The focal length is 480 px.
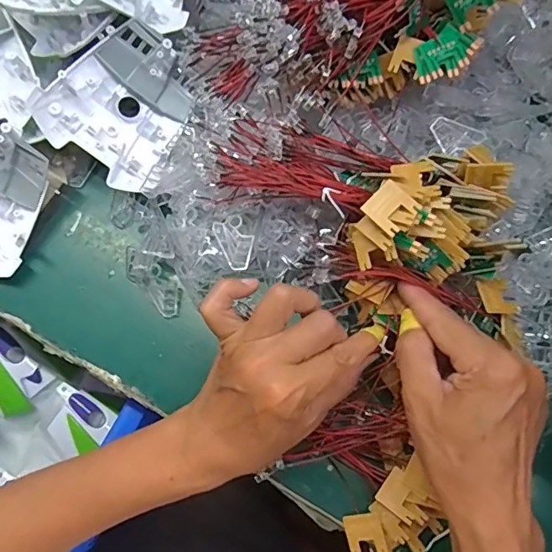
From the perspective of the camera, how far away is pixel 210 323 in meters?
0.279

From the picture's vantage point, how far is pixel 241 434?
0.895 ft

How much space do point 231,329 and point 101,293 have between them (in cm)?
13.4

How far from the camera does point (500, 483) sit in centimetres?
23.3

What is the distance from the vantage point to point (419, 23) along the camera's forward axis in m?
0.311

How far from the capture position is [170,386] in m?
0.345

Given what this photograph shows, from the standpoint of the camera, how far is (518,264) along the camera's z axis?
0.340 m

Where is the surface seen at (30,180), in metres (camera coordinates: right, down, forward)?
(-0.184, -0.071, 0.360)

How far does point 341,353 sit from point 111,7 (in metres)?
0.300

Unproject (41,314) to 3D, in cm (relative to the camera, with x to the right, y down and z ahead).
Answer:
(-17.5, 2.9, 35.9)

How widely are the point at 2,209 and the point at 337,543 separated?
0.466 m

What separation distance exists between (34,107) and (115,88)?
5.8cm

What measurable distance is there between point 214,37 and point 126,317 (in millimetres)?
217

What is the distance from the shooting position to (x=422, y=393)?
25.8 centimetres

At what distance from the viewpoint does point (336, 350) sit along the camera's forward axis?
27.8 cm

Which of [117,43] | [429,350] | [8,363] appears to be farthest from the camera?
[8,363]

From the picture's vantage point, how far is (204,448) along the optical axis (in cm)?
28.1

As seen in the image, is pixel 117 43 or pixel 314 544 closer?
pixel 117 43

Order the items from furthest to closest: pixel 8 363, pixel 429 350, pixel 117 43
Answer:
pixel 8 363 → pixel 117 43 → pixel 429 350

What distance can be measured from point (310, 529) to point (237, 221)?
0.387 m

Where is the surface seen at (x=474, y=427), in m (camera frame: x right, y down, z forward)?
(0.097, 0.074, 0.234)

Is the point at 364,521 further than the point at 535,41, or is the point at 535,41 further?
the point at 535,41

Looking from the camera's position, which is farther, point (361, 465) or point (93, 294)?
point (93, 294)
